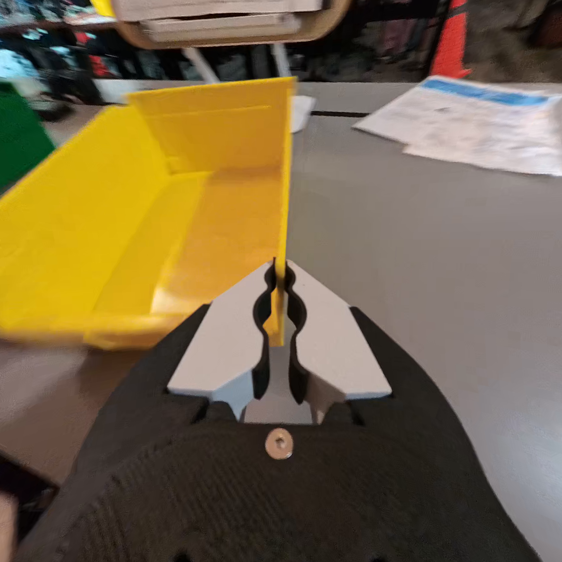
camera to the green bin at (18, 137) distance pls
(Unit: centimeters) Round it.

39 cm

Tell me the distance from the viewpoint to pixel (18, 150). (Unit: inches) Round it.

15 in

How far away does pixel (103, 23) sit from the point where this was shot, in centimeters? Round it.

148 cm

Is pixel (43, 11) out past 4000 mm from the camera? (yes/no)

No

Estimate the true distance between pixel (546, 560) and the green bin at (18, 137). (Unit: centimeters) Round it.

74 cm

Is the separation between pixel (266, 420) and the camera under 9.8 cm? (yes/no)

No

